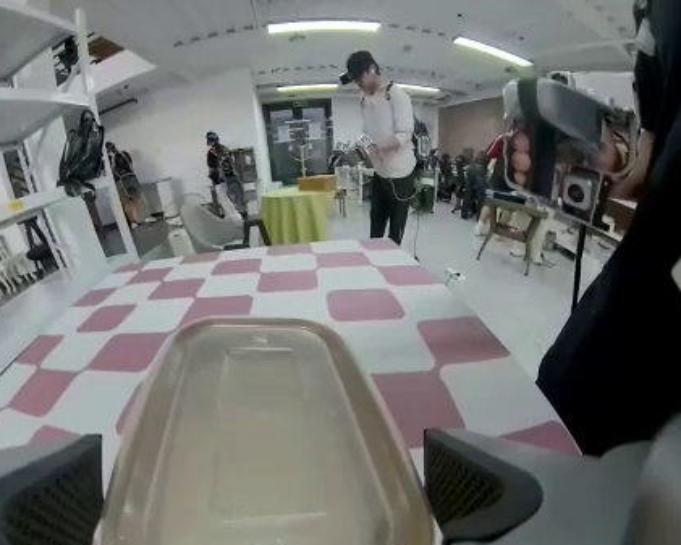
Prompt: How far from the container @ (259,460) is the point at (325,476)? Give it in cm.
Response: ~3.5 cm.

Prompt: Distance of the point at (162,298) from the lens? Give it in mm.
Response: ~320 mm.

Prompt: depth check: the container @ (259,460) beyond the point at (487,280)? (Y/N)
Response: N.

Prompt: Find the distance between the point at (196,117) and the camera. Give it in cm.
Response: ~423.4 cm.

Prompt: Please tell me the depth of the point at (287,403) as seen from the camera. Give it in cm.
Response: ~12.2 cm.

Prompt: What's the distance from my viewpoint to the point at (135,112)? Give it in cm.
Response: ~374.6 cm.

